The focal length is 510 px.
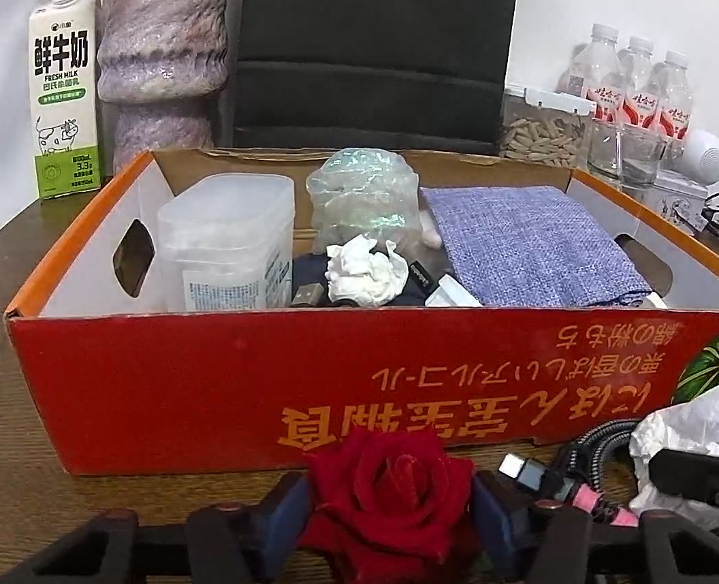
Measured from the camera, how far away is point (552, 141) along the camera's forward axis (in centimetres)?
50.0

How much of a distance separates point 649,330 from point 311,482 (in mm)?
136

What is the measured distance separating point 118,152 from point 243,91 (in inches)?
5.73

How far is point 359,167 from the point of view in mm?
253

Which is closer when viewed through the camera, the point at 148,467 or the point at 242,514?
the point at 242,514

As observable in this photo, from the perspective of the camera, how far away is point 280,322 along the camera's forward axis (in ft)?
0.471

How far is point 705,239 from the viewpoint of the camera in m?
0.528

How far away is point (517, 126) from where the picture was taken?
0.488 meters

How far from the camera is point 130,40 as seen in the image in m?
0.392

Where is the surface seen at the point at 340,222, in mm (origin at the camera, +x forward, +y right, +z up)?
(255, -10, 35)

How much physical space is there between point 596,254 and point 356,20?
323 mm

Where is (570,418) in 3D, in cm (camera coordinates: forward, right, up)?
(19.0, 8.6, -5.0)

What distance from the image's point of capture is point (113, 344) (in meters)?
0.138

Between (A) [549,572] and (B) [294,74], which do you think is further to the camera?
(B) [294,74]

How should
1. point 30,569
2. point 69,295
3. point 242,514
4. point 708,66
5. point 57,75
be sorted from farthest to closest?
point 708,66 → point 57,75 → point 69,295 → point 242,514 → point 30,569

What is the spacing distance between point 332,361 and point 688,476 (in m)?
0.123

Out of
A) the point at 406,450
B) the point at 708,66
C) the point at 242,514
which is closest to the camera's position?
the point at 242,514

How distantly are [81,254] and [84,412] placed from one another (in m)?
0.071

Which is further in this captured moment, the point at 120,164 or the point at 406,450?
the point at 120,164

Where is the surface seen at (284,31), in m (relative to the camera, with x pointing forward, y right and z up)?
(0.424, -0.072, 0.243)

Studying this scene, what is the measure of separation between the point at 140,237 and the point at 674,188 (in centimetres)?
55.2

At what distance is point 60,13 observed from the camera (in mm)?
387

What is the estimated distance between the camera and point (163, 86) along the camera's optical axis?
41.6 centimetres
